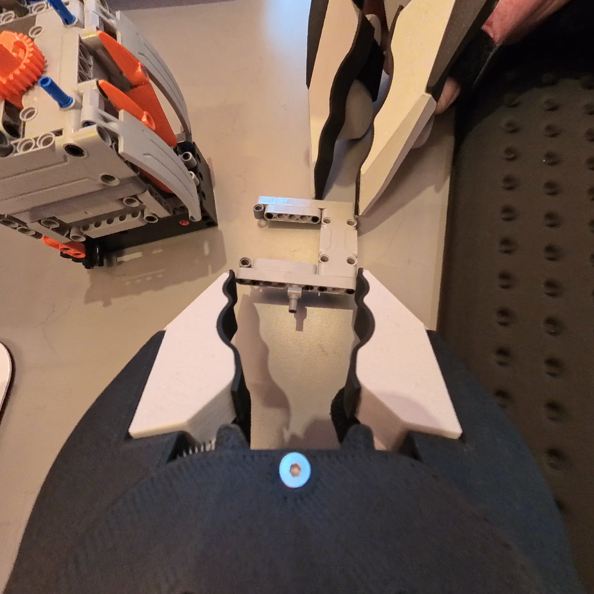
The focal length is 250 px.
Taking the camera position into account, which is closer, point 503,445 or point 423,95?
point 503,445

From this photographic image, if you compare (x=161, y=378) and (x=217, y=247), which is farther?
(x=217, y=247)

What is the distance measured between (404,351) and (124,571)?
7.8cm

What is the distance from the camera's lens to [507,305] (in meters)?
0.139

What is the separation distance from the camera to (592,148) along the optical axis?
156mm

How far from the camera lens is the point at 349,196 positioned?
7.31 inches

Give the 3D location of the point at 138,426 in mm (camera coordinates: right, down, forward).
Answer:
(-39, 31, 60)

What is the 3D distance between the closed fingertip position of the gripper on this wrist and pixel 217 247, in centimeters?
7.2

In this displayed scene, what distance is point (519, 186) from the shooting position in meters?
0.155

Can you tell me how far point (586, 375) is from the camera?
0.126 m

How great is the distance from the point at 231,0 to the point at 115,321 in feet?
1.076

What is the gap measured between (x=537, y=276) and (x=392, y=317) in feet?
0.363

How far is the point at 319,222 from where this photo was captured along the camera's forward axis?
0.599ft

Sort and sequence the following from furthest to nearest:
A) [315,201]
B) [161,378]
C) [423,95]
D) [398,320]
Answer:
1. [315,201]
2. [423,95]
3. [398,320]
4. [161,378]

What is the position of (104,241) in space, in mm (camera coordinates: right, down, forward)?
(-136, -40, 176)

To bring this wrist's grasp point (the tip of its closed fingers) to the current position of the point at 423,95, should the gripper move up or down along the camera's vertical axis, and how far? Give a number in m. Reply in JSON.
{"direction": "up", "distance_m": 0.080}

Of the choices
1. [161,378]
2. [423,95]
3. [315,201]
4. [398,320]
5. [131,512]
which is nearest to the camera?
[131,512]

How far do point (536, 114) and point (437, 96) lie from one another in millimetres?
103

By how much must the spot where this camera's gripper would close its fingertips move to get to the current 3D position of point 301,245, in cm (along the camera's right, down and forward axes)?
(0.3, -2.2, 2.8)

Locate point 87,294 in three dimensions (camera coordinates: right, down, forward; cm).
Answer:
(-15.6, -0.2, 18.5)

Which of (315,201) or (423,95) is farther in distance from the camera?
(315,201)

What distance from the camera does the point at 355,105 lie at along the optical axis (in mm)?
169

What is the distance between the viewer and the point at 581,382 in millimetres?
125

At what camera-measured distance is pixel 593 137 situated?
158mm

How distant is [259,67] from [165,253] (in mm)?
190

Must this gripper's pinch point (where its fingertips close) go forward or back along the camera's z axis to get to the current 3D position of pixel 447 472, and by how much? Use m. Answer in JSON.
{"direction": "back", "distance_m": 0.099}
